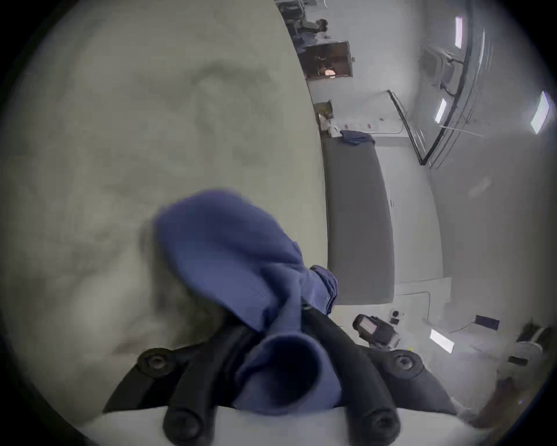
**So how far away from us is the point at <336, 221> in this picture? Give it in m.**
1.17 meters

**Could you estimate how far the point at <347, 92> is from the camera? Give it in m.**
5.25 meters

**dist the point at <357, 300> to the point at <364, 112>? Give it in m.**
8.55 meters

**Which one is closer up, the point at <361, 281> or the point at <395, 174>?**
the point at <361, 281>

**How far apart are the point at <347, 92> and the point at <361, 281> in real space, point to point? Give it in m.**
7.77 meters

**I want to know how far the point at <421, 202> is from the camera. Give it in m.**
5.32 meters

